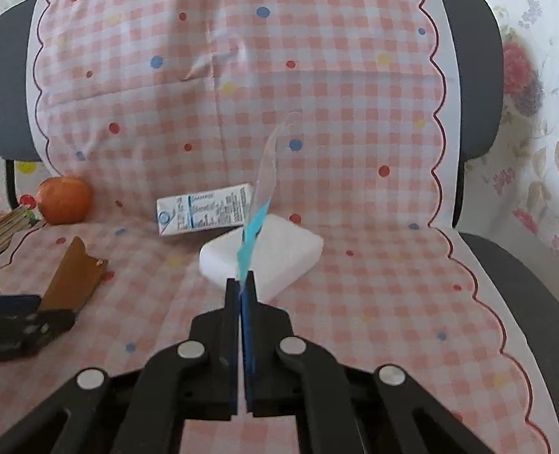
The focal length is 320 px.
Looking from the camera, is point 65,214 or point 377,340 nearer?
point 377,340

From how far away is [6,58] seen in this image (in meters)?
0.291

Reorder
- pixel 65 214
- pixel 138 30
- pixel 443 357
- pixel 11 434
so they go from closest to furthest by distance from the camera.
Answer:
pixel 11 434, pixel 443 357, pixel 138 30, pixel 65 214

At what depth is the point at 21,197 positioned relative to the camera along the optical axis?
529mm

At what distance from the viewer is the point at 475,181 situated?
0.626 metres

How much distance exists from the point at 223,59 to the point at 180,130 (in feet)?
0.318

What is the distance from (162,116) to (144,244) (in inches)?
5.75

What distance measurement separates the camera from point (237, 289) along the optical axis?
0.370 ft

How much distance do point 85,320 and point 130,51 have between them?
29.1cm

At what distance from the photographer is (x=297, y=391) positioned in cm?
7.3

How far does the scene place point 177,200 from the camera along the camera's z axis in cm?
32.3

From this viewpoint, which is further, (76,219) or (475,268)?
(76,219)

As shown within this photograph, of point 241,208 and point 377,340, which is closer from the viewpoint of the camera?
point 377,340

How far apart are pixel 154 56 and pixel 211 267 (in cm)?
23.7

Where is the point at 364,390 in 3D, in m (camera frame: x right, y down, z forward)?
(0.023, 0.043, 0.073)

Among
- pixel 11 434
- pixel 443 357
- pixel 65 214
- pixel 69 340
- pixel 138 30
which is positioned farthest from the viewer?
pixel 65 214

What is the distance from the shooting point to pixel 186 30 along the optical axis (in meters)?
0.288

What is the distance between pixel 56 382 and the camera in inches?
6.32

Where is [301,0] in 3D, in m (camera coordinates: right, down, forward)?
(0.034, -0.257, 0.296)

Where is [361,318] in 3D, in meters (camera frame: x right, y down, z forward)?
(0.071, 0.078, 0.255)

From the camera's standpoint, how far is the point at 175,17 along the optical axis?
0.910ft

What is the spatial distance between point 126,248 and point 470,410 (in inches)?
14.04

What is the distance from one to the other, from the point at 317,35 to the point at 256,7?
7.6cm
